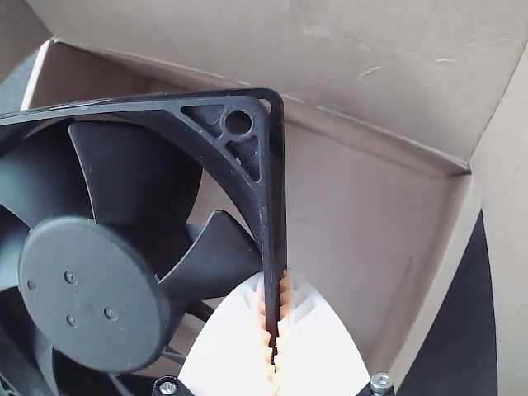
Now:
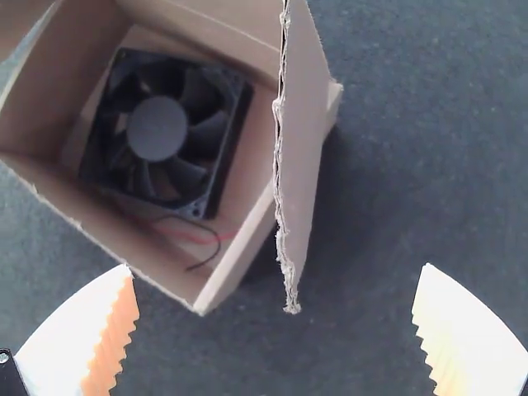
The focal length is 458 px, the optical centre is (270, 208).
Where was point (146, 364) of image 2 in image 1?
out of view
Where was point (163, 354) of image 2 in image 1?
out of view
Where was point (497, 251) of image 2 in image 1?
out of view
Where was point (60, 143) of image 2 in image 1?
hidden
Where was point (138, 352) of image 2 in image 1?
out of view
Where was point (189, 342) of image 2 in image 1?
out of view
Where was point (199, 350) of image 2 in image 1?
out of view
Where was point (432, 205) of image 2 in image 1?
out of view
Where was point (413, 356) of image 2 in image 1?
out of view
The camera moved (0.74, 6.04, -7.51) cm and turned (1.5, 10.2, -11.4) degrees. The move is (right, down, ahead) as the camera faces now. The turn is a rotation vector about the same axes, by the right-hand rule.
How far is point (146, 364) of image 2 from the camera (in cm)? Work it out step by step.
Match in image 1: out of view, so can't triangulate
Depth ≈ 30.0 cm
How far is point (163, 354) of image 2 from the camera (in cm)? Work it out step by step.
Match in image 1: out of view, so can't triangulate
Depth ≈ 29.8 cm
